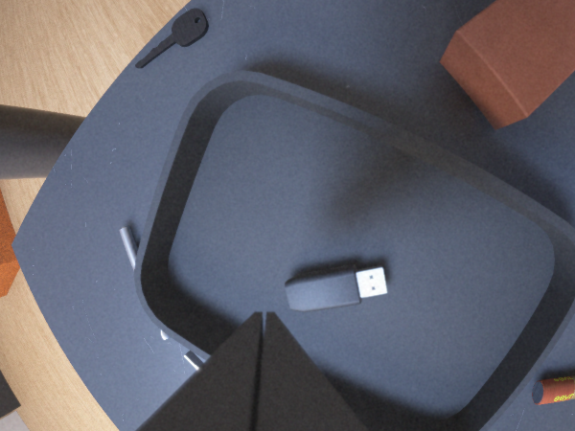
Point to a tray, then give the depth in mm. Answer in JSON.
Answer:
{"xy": [361, 207], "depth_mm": 138}

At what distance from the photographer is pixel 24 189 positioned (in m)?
1.098

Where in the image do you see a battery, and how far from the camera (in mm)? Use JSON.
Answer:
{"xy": [560, 389], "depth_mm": 108}

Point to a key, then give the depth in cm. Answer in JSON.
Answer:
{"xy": [180, 34], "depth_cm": 15.1}

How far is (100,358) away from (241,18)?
0.849ft

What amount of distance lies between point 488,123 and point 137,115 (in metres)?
0.188

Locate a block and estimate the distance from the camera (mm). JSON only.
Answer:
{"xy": [520, 48], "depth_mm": 83}

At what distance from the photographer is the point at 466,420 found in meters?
0.123

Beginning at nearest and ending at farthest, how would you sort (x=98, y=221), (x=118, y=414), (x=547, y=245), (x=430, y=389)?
(x=547, y=245) < (x=430, y=389) < (x=98, y=221) < (x=118, y=414)

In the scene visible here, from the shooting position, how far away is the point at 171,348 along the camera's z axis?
180 mm

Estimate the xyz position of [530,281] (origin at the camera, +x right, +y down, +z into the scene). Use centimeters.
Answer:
(11.7, 3.2, 11.9)

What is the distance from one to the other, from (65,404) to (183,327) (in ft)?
6.231

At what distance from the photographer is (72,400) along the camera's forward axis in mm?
1205

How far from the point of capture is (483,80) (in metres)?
0.099

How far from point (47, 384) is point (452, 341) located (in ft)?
6.786

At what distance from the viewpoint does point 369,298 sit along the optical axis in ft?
0.462

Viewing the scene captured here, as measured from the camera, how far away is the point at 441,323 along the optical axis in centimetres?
13.3

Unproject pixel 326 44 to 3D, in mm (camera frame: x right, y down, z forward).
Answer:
(19, -82, 136)

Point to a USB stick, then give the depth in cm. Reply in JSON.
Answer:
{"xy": [333, 287], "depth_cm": 13.4}

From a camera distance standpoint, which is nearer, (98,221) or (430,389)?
(430,389)

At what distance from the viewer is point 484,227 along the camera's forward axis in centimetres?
12.4
